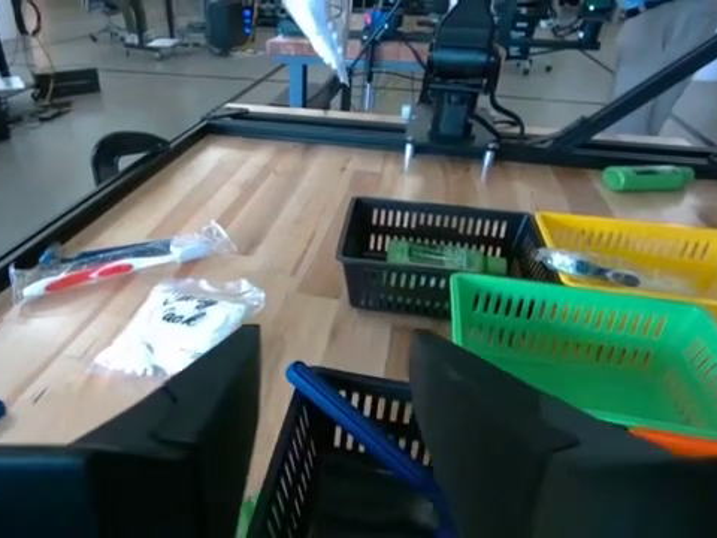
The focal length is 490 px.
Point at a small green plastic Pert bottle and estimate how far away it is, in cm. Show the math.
Location: (623, 178)
Endpoints: (602, 178), (693, 178)
Size in pixels = 693 - 602 = 91 px
True size ~ 10.7 cm
Depth = focal length * true size / size in pixels = 490 * 10.7 / 91 = 57.6 cm
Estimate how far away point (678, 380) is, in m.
0.291
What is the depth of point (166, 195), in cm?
56.5
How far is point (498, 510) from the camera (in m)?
0.070
